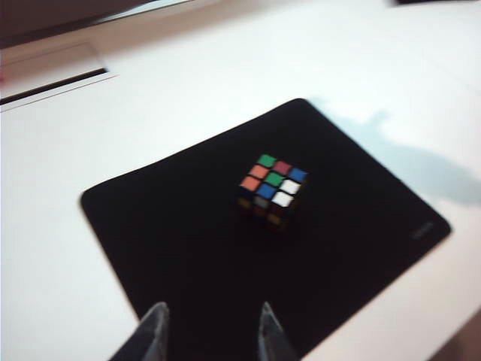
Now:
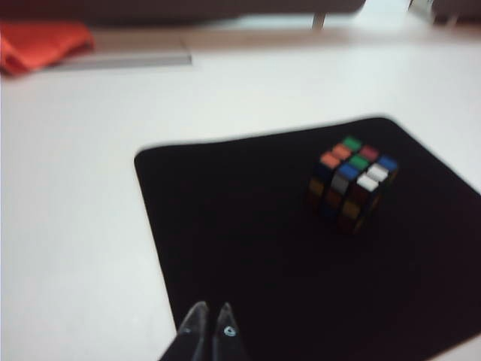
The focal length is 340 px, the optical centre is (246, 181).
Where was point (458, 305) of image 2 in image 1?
[362, 275]
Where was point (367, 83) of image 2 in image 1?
[283, 58]
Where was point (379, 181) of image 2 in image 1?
[292, 194]
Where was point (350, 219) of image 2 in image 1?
[275, 224]
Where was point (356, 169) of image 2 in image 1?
[273, 186]
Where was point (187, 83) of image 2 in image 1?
[108, 100]
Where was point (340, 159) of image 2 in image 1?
[259, 178]
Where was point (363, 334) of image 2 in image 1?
[293, 319]
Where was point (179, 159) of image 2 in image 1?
[120, 195]
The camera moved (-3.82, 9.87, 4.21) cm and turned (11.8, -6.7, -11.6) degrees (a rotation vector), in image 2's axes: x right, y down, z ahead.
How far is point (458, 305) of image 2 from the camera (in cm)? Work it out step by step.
In image 1: (362, 275)
Lens distortion: small
Corrected for the turn = (362, 275) rotated by (-11.8, 6.7, 11.6) degrees = (389, 393)
Shift in y = 393 - 305 = 88 px
Pixels from centre = 393 - 181 = 212 px
Depth = (focal length * move down - pixels from centre * move ahead) / shift = (340 * 9.87 - 212 * 4.21) / 88 = (3355.8 - 892.52) / 88 = 2463.28 / 88 = 28.0 cm
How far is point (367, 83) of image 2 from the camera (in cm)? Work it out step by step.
In image 1: (283, 58)
Lens distortion: small
Corrected for the turn = (283, 58) rotated by (-11.8, 6.7, 11.6) degrees = (338, 144)
Shift in y = 144 - 83 = 61 px
Pixels from centre = 144 - 181 = -37 px
Depth = (focal length * move down - pixels from centre * move ahead) / shift = (340 * 9.87 - (-37) * 4.21) / 61 = (3355.8 - (-155.77)) / 61 = 3511.57 / 61 = 57.6 cm
